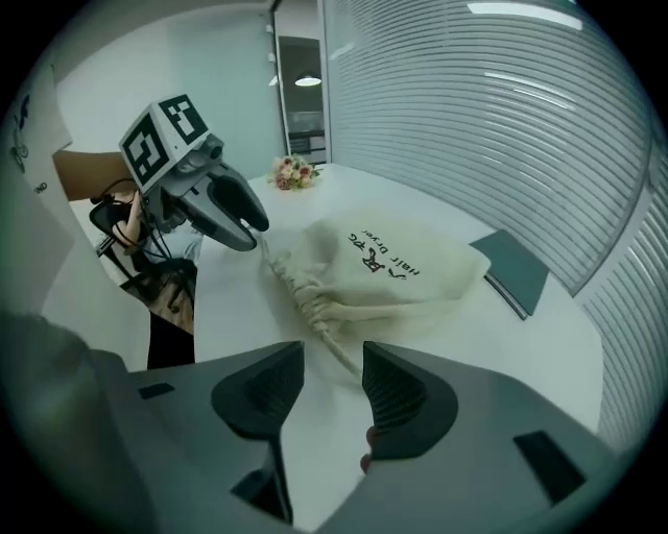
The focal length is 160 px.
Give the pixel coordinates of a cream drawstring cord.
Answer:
(334, 349)

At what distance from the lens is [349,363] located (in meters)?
0.123

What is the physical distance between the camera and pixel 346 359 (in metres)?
0.127

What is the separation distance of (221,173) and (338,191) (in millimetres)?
327

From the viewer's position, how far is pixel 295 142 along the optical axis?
1582 mm

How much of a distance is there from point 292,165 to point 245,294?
397 millimetres

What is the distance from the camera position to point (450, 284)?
0.174 m

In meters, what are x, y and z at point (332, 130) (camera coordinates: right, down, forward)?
(-0.007, -0.695, 0.659)

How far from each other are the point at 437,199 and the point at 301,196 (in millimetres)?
392

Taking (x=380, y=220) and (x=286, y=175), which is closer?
(x=380, y=220)

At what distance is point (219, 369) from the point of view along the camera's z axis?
0.052 meters

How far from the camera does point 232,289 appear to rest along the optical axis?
19.1 centimetres

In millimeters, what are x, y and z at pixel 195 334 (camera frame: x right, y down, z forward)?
(-165, 82, 143)

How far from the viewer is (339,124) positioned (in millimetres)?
596

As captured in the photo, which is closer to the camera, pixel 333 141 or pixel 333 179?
pixel 333 179

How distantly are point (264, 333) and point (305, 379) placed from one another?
6.4 centimetres

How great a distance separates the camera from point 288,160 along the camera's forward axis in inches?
15.95

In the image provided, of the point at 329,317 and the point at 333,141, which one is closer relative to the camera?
the point at 329,317
